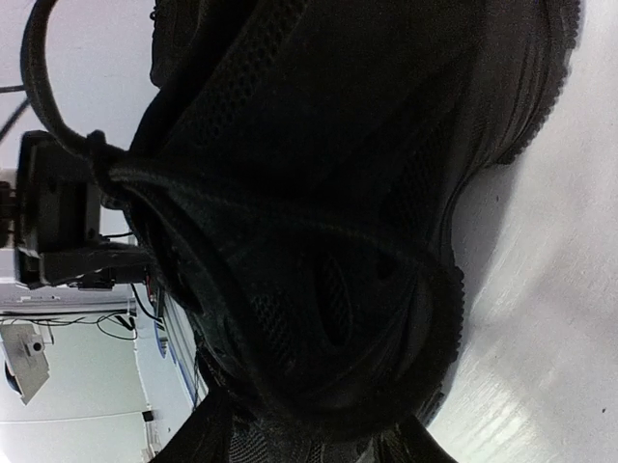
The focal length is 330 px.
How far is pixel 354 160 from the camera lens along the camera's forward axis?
61mm

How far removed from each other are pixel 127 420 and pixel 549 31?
204.3 cm

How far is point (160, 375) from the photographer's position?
0.524 metres

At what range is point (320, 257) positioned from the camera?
0.217 ft

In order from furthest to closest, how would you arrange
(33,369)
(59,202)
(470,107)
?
(33,369)
(59,202)
(470,107)

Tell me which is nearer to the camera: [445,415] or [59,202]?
[445,415]

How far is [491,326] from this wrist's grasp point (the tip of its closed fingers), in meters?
0.066

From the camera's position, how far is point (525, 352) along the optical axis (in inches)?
3.46

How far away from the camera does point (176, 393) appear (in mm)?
435

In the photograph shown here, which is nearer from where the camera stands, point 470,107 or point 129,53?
point 470,107

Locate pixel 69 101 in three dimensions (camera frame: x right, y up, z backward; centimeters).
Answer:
(-41.9, 23.5, -46.5)

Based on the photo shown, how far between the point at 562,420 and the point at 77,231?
0.898ft

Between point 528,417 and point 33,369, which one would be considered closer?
point 528,417

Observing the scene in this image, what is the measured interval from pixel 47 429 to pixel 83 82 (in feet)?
5.896

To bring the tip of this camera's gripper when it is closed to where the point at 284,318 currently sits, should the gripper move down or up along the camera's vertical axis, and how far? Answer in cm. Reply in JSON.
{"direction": "up", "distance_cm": 3.2}

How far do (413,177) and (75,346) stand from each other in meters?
1.578

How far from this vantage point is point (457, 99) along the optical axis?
61mm

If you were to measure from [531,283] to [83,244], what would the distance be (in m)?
0.250

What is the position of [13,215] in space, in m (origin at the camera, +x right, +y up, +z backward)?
(-0.187, 0.011, -0.158)

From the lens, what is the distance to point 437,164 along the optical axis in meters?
0.069

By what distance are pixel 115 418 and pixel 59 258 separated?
1807 mm

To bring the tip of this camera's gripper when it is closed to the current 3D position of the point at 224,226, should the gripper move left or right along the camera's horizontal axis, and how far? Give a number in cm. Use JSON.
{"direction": "left", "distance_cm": 1.7}

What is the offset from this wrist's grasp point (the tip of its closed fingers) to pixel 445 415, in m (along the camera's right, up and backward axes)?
(0.055, -0.022, -0.017)

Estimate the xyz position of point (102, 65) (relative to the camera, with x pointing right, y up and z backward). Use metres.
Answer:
(-0.351, 0.294, -0.462)

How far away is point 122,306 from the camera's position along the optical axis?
72.2cm

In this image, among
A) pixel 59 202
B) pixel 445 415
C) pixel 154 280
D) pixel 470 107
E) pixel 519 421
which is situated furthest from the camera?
pixel 154 280

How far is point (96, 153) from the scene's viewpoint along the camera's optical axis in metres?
0.061
